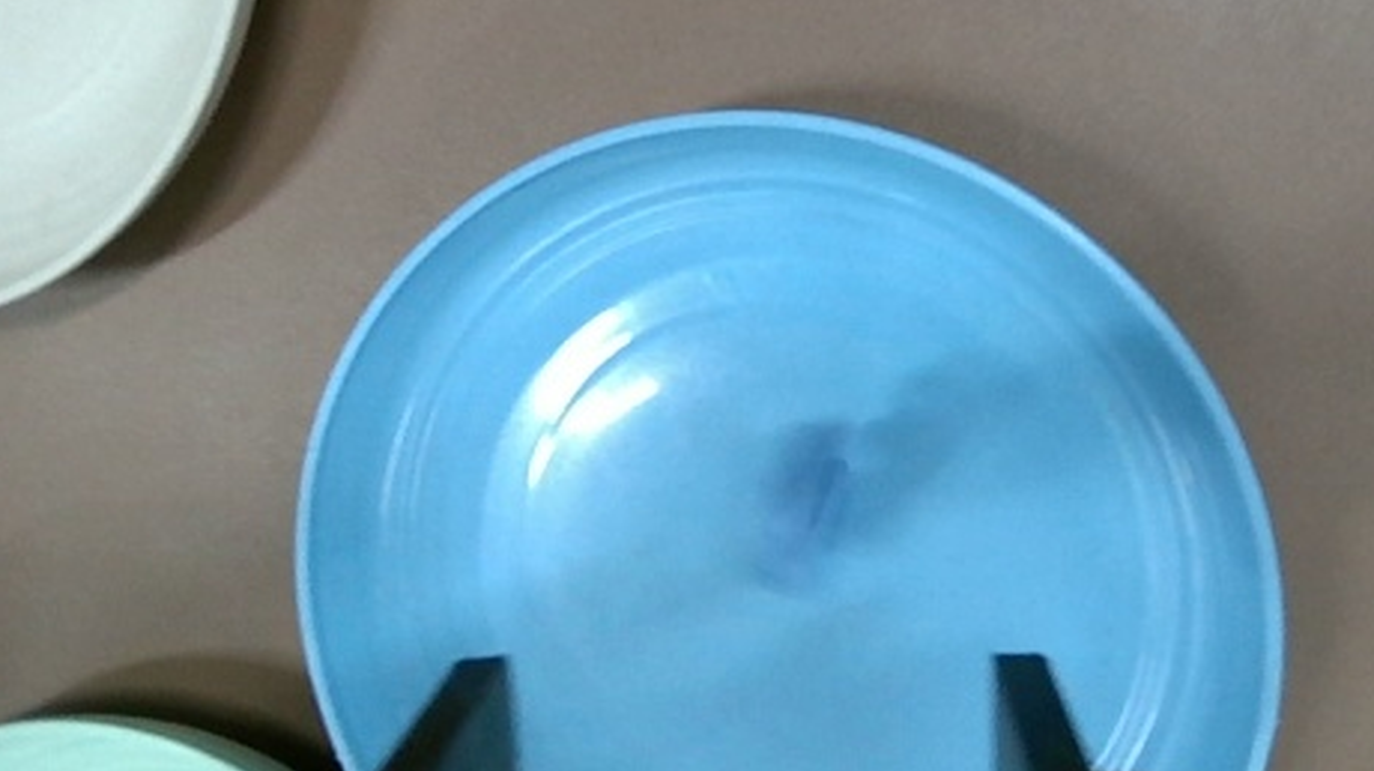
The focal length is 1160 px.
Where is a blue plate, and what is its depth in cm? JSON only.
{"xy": [751, 425], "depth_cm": 22.9}
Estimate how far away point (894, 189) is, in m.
0.212
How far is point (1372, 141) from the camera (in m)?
0.211
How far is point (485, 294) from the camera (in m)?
0.225
